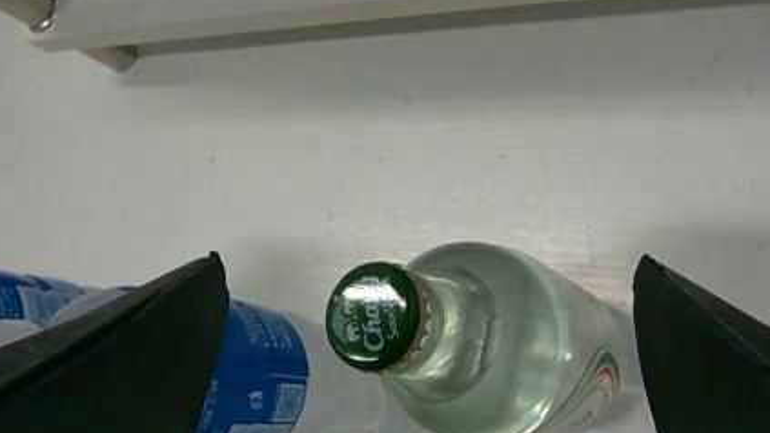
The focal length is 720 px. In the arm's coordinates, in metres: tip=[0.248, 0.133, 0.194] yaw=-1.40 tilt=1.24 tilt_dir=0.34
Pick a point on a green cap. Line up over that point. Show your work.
Green cap: pixel (374, 306)
Spot straight below the gripper: (548, 324)
Gap right in the picture ≈ -0.025 m
Gap up in the picture ≈ -0.001 m
Picture right, in the arm's axes = (cos(yaw), sin(yaw)) = (cos(-1.40), sin(-1.40)) = (0.170, -0.985)
Picture up, in the arm's axes = (-sin(yaw), cos(yaw)) = (0.985, 0.170)
Move = gap right * picture right + gap up * picture up = -0.025 * (0.170, -0.985) + (-0.001) * (0.985, 0.170) = (-0.005, 0.024) m
Target = tip + move = (0.248, 0.133) + (-0.005, 0.024) = (0.243, 0.157) m
Length of the move = sqrt((-0.005)^2 + 0.024^2) = 0.025 m
Already lined up (within 0.02 m)? 0.025 >= 0.02, so no
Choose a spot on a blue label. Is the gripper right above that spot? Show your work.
Blue label: pixel (257, 393)
Spot straight below the gripper: (548, 324)
Gap right in the picture ≈ -0.099 m
Gap up in the picture ≈ -0.019 m
Picture right, in the arm's axes = (cos(yaw), sin(yaw)) = (cos(-1.40), sin(-1.40)) = (0.170, -0.985)
Picture up, in the arm's axes = (-sin(yaw), cos(yaw)) = (0.985, 0.170)
Move = gap right * picture right + gap up * picture up = -0.099 * (0.170, -0.985) + (-0.019) * (0.985, 0.170) = (-0.036, 0.094) m
Target = tip + move = (0.248, 0.133) + (-0.036, 0.094) = (0.212, 0.227) m
Length of the move = sqrt((-0.036)^2 + 0.094^2) = 0.101 m
Lined up (within 0.02 m)? 0.101 >= 0.02, so no
